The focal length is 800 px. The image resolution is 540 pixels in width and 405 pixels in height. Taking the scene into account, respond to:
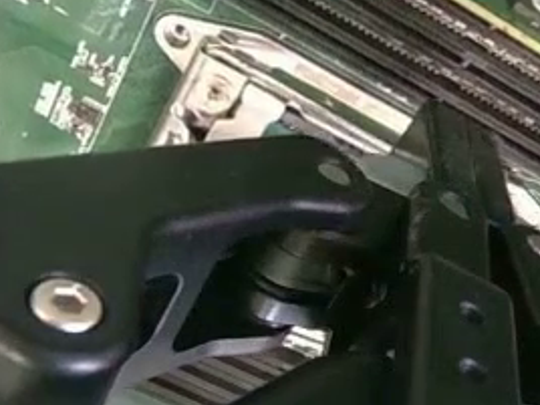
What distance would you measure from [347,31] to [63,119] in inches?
2.88

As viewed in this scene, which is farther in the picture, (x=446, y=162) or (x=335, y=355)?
(x=446, y=162)

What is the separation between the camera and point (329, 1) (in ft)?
0.532

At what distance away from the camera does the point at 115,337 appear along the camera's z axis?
0.240ft

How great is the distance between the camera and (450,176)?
130 millimetres

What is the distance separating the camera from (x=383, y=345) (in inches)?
3.61

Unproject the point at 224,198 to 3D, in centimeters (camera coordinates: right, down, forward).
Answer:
(-0.5, 0.0, 9.6)

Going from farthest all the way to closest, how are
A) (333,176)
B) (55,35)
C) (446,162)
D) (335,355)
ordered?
1. (55,35)
2. (446,162)
3. (333,176)
4. (335,355)

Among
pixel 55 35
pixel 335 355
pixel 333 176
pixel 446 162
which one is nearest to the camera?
pixel 335 355

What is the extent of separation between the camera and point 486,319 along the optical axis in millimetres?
89

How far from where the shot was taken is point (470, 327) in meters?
0.087

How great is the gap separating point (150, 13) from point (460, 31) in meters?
0.066

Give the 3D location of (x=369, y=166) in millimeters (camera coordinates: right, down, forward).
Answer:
(17, -6, 131)

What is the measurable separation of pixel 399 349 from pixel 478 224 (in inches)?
1.45

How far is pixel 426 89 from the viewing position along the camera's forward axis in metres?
0.168

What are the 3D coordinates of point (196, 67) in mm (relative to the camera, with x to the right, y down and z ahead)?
(-15, -29, 175)

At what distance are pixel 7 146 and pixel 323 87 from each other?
8.1cm

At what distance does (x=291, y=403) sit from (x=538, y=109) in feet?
0.366

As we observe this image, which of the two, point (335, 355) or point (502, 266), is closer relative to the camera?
point (335, 355)

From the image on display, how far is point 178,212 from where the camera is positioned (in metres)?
0.091

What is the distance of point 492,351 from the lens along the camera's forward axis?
0.085 m

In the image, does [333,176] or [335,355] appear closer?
[335,355]
